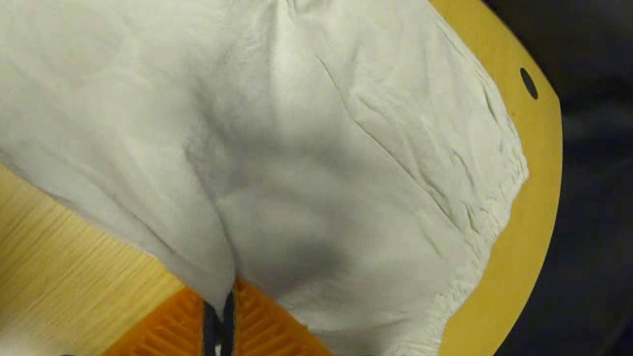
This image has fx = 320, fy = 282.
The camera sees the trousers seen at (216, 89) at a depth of 155 mm.
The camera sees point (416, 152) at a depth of 212 mm.
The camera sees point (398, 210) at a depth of 197 mm.
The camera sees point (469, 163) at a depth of 236 mm.
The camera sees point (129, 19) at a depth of 139 mm.
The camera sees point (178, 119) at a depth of 142 mm.
